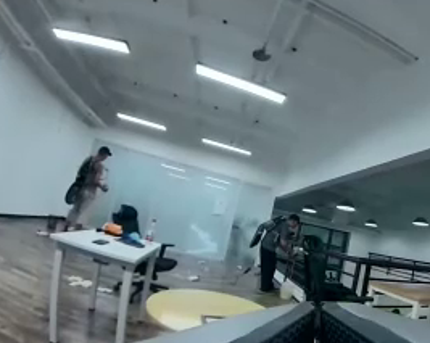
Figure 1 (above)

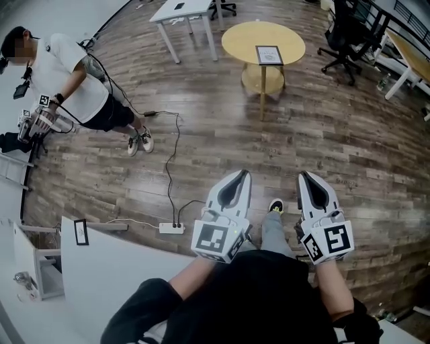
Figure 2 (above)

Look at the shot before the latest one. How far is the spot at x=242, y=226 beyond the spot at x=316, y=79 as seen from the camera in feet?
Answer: The spot at x=242, y=226 is farther by 10.6 ft.
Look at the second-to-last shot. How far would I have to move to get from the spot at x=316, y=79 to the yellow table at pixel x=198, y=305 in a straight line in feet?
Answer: Somewhere around 12.7 ft.
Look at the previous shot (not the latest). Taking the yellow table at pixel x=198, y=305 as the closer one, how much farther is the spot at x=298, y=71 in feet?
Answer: Roughly 8.6 ft.
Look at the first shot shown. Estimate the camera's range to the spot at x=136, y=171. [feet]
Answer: It's about 23.6 ft away.
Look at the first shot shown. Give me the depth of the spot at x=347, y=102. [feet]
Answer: The depth is 12.4 ft.
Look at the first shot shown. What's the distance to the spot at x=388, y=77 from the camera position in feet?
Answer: Around 8.5 ft.
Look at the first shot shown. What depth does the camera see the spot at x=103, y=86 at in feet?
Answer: I'd estimate 22.3 ft.
